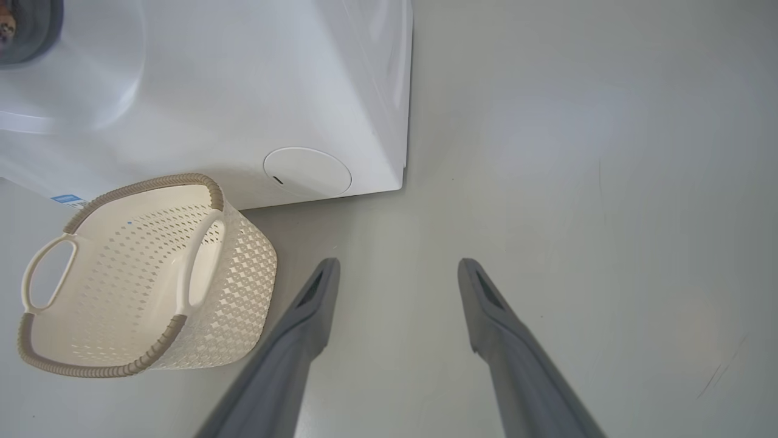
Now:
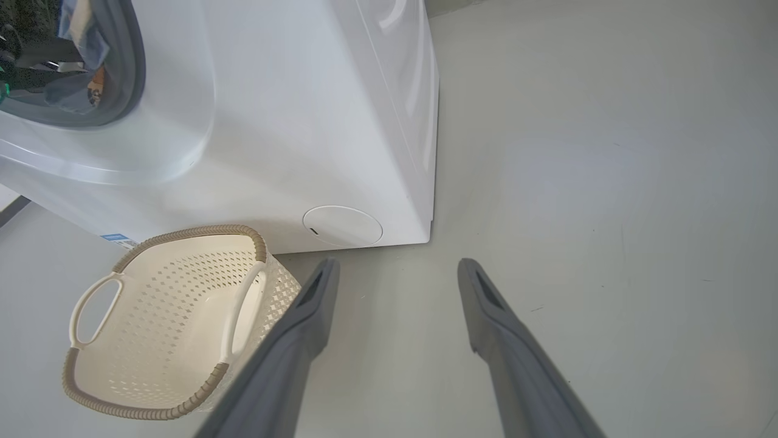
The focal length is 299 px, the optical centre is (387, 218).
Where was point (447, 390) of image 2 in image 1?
[420, 334]
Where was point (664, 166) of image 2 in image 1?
[645, 101]
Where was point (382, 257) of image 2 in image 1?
[354, 208]
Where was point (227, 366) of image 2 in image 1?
[185, 318]
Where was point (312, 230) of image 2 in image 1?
[276, 178]
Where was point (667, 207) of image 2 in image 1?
[646, 143]
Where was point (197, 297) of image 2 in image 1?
[162, 258]
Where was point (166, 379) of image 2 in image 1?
[136, 342]
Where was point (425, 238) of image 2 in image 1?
[398, 185]
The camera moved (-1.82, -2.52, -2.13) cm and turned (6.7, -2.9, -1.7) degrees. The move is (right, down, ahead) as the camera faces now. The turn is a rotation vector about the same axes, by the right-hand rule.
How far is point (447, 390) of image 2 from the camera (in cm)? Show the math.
In image 1: (420, 334)
Lens distortion: small
With the camera's turn undone = (420, 334) rotated by (-6.7, 2.9, 1.7) degrees = (433, 379)
Shift in x = 433 - 447 = -14 px
Pixels from centre = 433 - 387 = 46 px
Depth = (focal length * move right - pixels from centre * move ahead) / shift = (299 * (-1.82) - 46 * (-2.13)) / (-14) = (-544.18 - (-97.98)) / (-14) = -446.2 / (-14) = 31.9 cm
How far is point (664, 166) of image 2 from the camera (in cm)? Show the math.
In image 1: (645, 101)
Lens distortion: too large to triangulate
Depth by eye ≈ 37.4 cm
